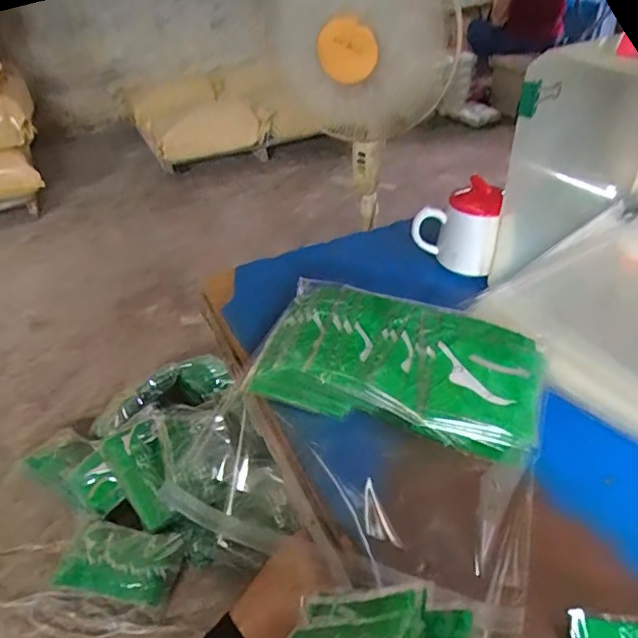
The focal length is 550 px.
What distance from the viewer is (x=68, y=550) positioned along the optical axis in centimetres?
124.5

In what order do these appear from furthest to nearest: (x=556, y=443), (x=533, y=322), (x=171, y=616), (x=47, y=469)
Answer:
(x=47, y=469)
(x=171, y=616)
(x=533, y=322)
(x=556, y=443)

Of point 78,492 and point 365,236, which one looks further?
point 78,492

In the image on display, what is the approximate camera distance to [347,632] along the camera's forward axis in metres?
0.348

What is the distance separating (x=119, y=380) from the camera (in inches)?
71.70

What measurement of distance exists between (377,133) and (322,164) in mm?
1218

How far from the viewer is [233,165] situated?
2.354m

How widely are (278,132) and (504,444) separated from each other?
2.054m

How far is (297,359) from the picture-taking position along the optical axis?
1.799 feet

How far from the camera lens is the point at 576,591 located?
1.303 ft

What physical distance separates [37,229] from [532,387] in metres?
2.133

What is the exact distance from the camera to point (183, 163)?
8.008 ft

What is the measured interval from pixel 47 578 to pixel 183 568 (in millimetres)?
313

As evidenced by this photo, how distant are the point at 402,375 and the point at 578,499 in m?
0.181

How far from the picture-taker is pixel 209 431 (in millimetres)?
1290

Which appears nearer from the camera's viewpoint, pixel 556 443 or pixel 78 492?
pixel 556 443

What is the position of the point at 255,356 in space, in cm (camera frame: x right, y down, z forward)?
(-6.7, 4.0, 58.0)

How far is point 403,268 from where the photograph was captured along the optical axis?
0.750 meters

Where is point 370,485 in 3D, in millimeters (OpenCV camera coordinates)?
(45, 145, 475)

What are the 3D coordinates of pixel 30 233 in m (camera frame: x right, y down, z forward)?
(-1.154, -0.342, 2.191)

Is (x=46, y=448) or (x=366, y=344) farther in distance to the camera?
(x=46, y=448)

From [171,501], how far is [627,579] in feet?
3.323

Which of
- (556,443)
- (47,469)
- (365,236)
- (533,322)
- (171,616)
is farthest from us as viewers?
(47,469)
